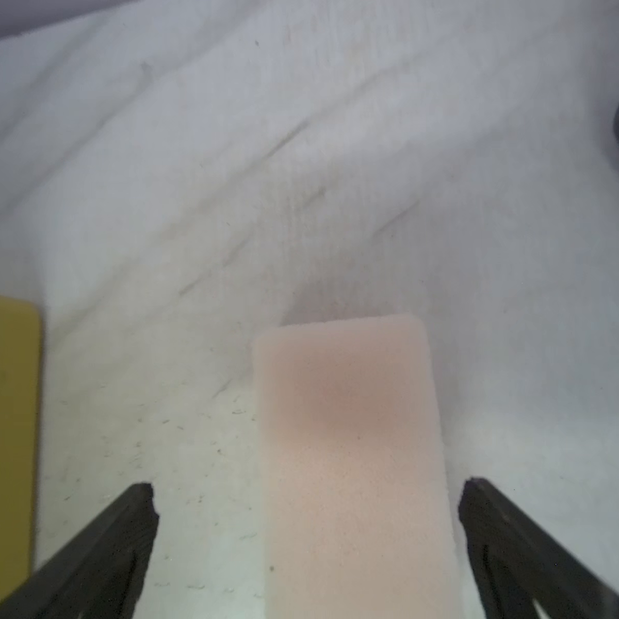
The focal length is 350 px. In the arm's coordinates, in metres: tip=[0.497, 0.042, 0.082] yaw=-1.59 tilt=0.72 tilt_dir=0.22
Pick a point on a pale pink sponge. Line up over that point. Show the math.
Pale pink sponge: pixel (360, 547)
Spot straight below the gripper: (327, 469)
Error right in the picture ~ 0.011 m
Error up in the picture ~ -0.024 m
Picture right, in the arm's axes = (cos(yaw), sin(yaw)) = (cos(-1.59), sin(-1.59)) = (-0.019, -1.000)
Picture up, in the arm's axes = (-sin(yaw), cos(yaw)) = (1.000, -0.019)
Move = error right * picture right + error up * picture up = 0.011 * (-0.019, -1.000) + (-0.024) * (1.000, -0.019) = (-0.024, -0.011) m
Target = tip + move = (0.497, 0.042) + (-0.024, -0.011) = (0.473, 0.031) m
Length of the move = sqrt((-0.024)**2 + (-0.011)**2) = 0.026 m
Already lined up (within 0.02 m)? 0.026 >= 0.02, so no
